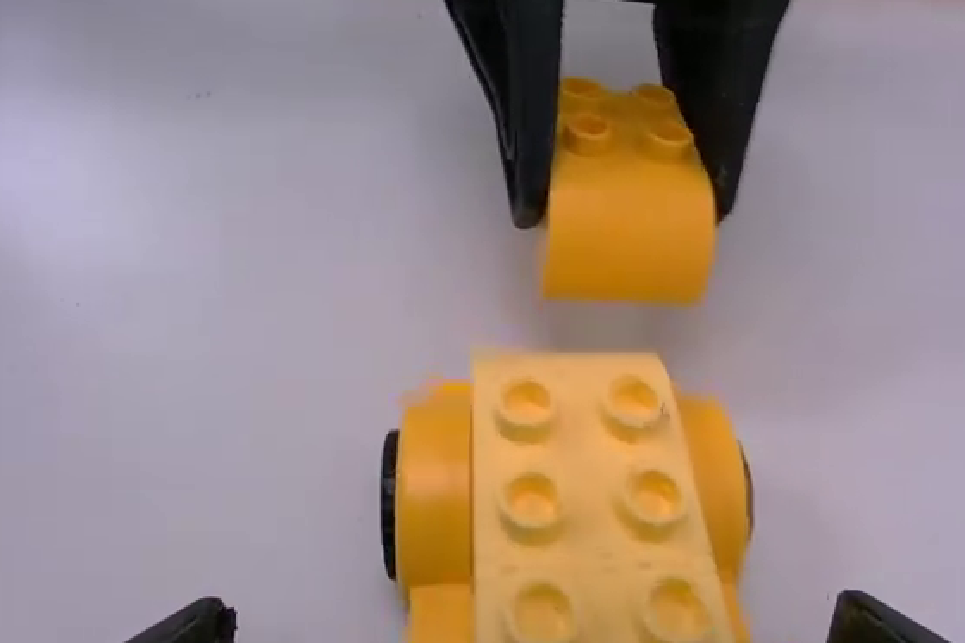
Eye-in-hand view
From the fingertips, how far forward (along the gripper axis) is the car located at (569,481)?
Projected onto the approach axis, the distance from the fingertips to the car located at (569,481) comes to 1.0 centimeters.
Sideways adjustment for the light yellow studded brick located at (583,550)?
The left/right gap between the gripper fingers and the light yellow studded brick located at (583,550) measures 0.7 centimeters right.
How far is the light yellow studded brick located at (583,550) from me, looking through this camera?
Along the camera's viewing axis, the light yellow studded brick located at (583,550) is 8.9 centimeters out.
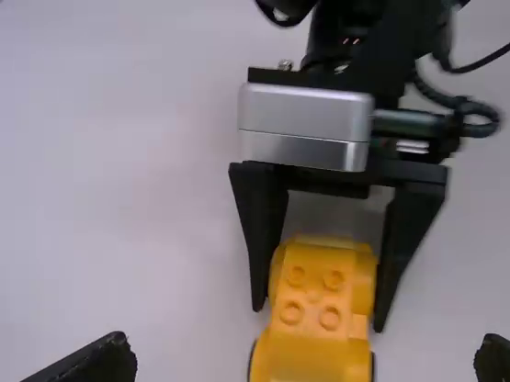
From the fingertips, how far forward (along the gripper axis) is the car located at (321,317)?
Projected onto the approach axis, the distance from the fingertips to the car located at (321,317) comes to 5.6 centimeters.
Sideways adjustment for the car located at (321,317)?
The left/right gap between the gripper fingers and the car located at (321,317) measures 0.8 centimeters right.
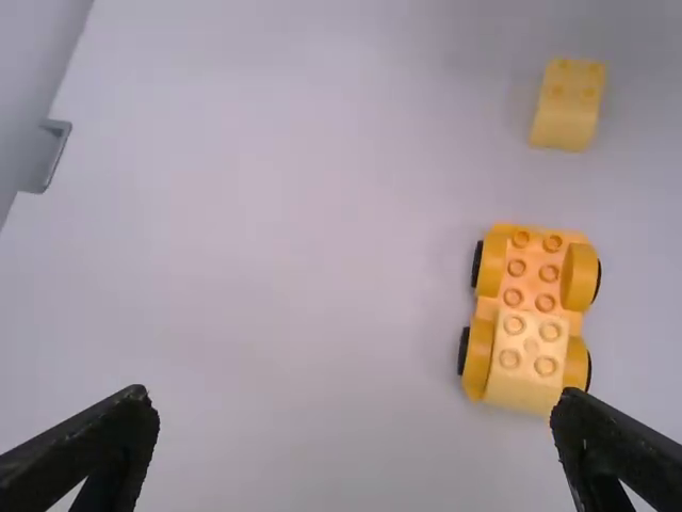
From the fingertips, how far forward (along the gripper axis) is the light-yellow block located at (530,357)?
Projected onto the approach axis, the distance from the fingertips to the light-yellow block located at (530,357) comes to 8.3 centimeters.
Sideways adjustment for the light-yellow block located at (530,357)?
The left/right gap between the gripper fingers and the light-yellow block located at (530,357) measures 8.3 centimeters right.
